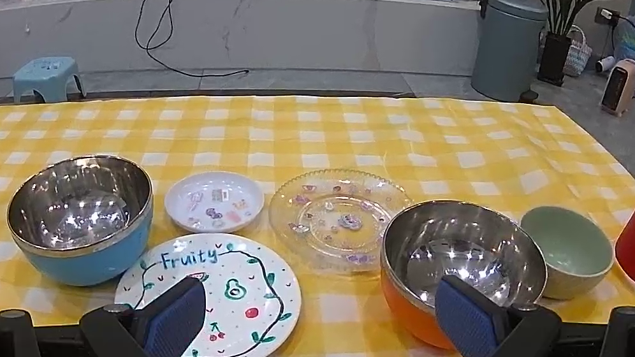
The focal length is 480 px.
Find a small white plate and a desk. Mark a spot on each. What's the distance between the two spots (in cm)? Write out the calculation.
Small white plate: at (214, 201), depth ≈ 48.7 cm
Desk: at (381, 141), depth ≈ 62.4 cm
Gap in the image plane ≈ 20.3 cm
Depth gap = 62.4 - 48.7 = 13.7 cm
Straight-line distance = √(gap in the image plane² + depth gap²) = √(20.3² + 13.7²) = 24.5 cm
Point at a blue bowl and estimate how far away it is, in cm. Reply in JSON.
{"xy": [80, 224], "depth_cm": 38.7}
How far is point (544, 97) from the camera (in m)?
1.922
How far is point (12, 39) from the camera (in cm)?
163.9
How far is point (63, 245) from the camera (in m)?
0.369
